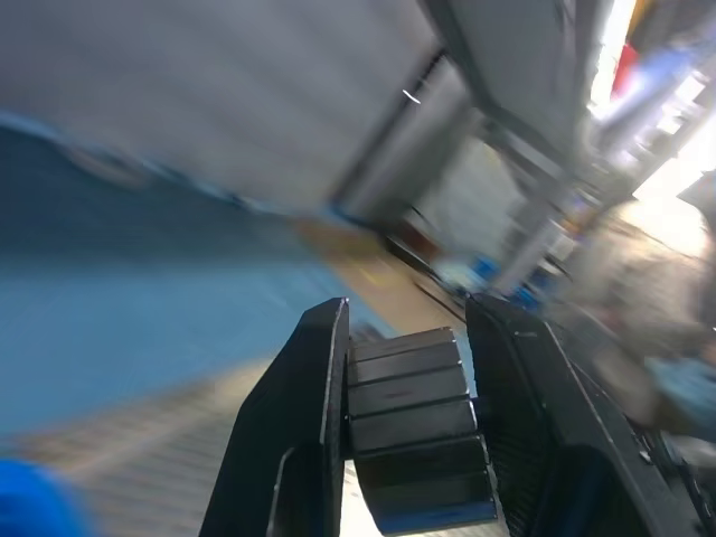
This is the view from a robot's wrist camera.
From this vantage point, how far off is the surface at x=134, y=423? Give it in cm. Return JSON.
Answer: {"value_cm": 29.4}
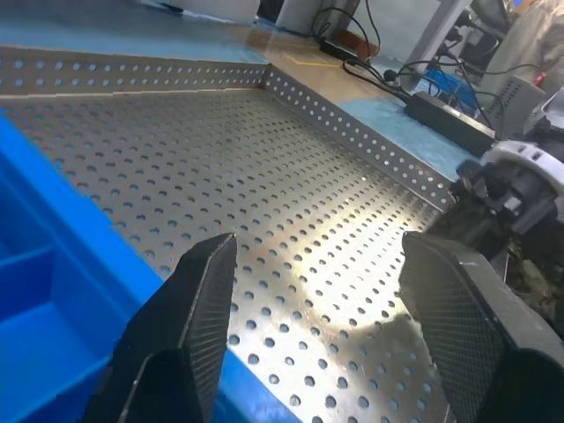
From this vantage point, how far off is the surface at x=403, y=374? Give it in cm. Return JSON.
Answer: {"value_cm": 21.6}
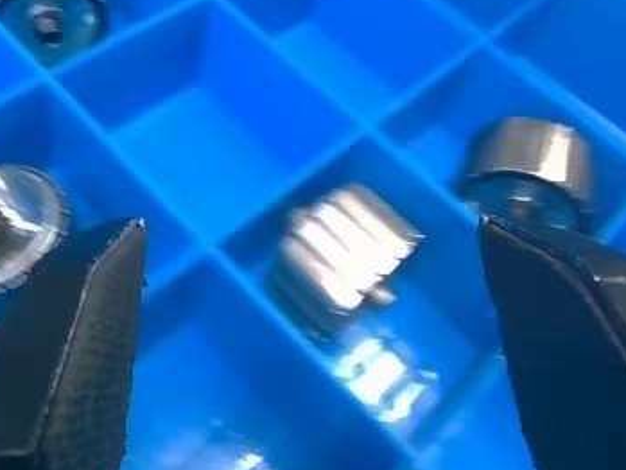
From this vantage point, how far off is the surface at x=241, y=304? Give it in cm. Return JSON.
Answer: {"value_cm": 15.0}
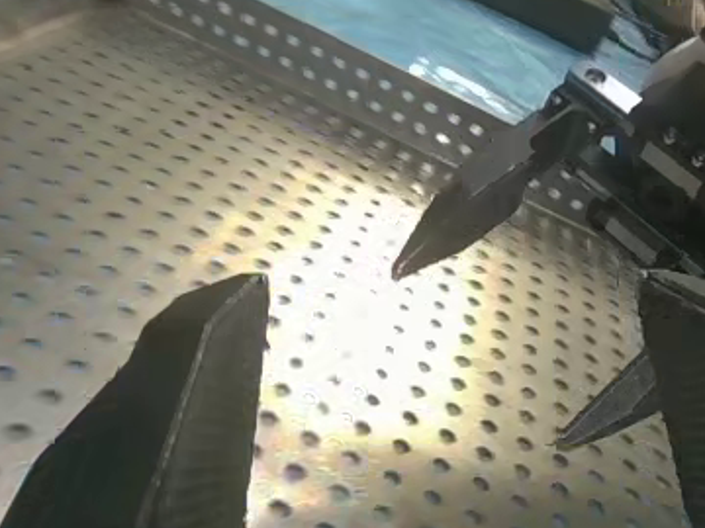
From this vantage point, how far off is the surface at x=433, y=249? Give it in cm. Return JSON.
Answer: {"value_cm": 24.6}
